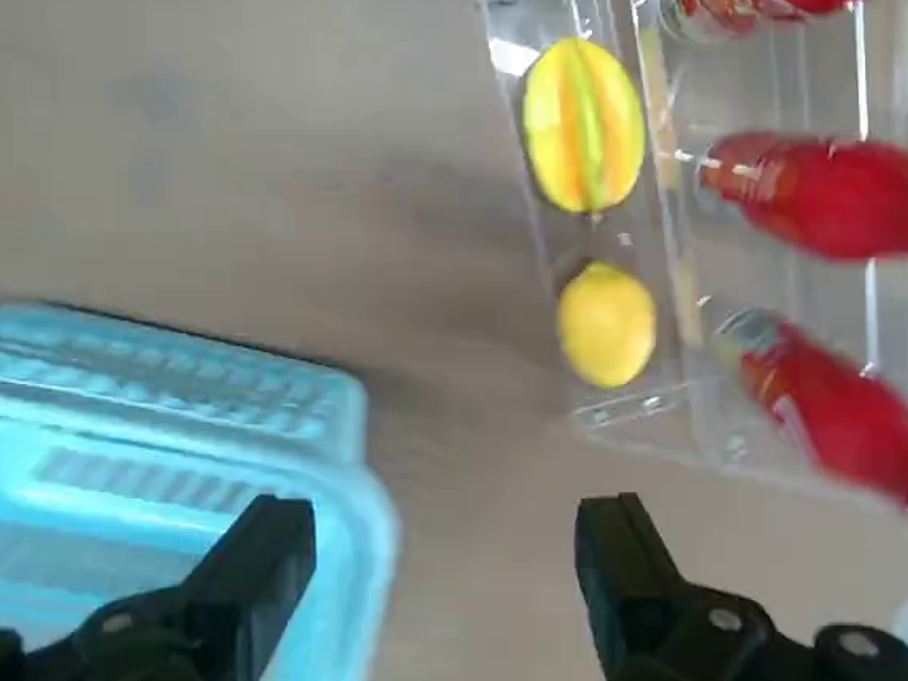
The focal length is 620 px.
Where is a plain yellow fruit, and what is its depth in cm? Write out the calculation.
Position in the image: (605, 307)
Endpoints: (606, 264), (606, 386)
Size in pixels = 386 − 264 = 122 px
Real size ≈ 8.4 cm
Distance from the camera = focal length × real size ÷ size in pixels = 620 × 8.4 ÷ 122 = 42.7 cm
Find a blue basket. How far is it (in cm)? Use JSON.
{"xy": [129, 438], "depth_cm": 26.9}
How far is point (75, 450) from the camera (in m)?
0.461
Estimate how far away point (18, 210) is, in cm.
40.7
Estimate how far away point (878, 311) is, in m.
0.470
